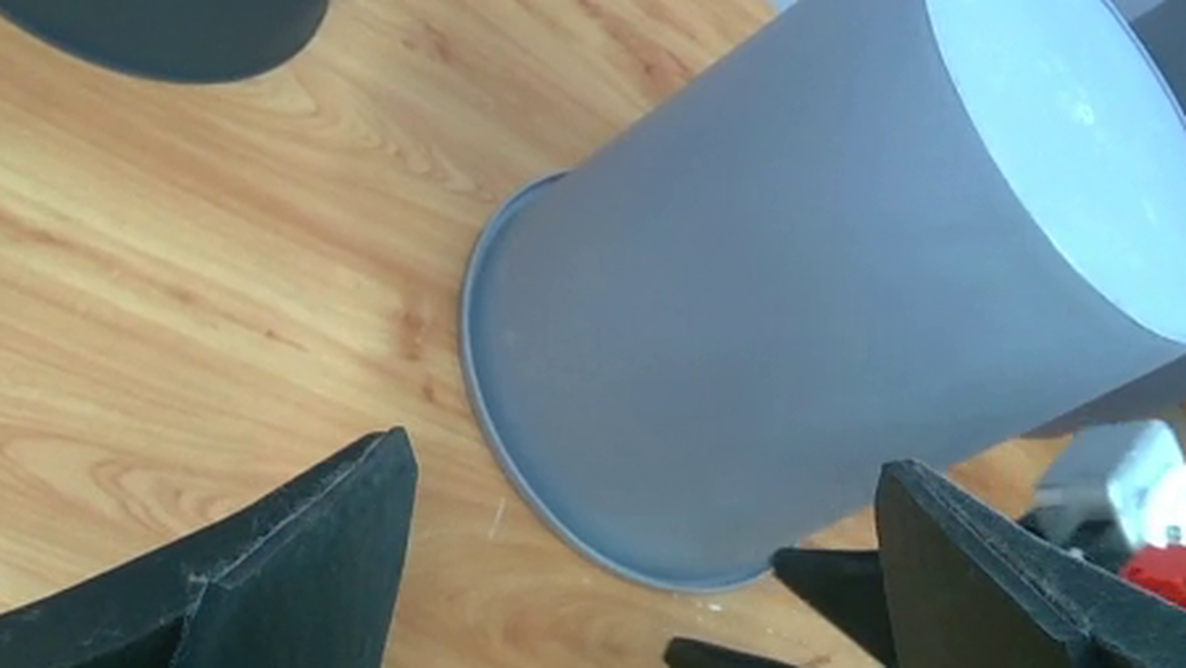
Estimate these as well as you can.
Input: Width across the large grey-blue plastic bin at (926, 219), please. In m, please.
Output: 0.177 m
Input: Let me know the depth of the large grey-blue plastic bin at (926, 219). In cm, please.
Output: 33.3 cm
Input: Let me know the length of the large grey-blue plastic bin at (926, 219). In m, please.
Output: 0.332 m
